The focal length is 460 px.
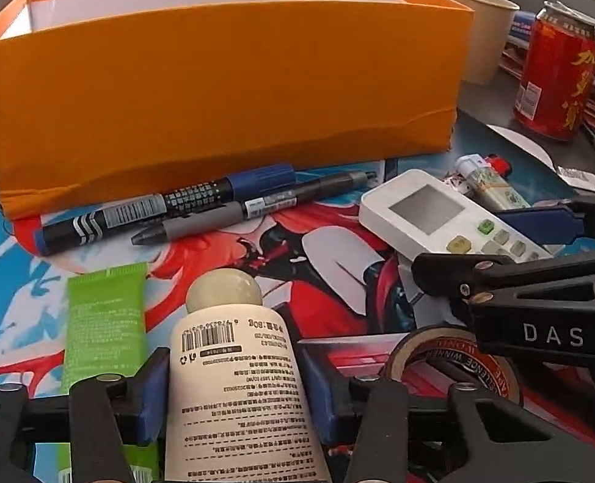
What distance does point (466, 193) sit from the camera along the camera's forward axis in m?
0.26

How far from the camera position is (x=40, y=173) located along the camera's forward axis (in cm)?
20.9

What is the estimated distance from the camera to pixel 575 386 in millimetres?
171

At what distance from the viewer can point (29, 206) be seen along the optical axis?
8.64 inches

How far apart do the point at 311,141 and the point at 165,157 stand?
0.08 metres

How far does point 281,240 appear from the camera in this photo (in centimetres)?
22.7

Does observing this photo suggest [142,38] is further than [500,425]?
Yes

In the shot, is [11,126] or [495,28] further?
[495,28]

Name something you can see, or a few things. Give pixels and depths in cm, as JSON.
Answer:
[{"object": "tape roll", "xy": [442, 355], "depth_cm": 17.3}, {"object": "green tube", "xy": [103, 321], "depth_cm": 16.6}, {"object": "cream lotion bottle", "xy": [234, 375], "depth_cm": 12.2}, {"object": "orange box", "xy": [215, 94], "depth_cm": 21.9}]

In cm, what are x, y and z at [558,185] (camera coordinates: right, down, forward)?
(19.1, -4.0, 29.2)

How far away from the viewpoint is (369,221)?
0.740 feet

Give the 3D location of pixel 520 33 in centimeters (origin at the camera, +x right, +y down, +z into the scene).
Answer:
(28.3, -25.4, 47.5)

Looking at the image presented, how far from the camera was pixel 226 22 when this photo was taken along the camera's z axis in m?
0.20

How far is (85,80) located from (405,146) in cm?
19.8

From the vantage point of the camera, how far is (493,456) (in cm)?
6.6

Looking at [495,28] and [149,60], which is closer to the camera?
[149,60]

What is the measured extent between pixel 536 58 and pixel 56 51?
354 mm
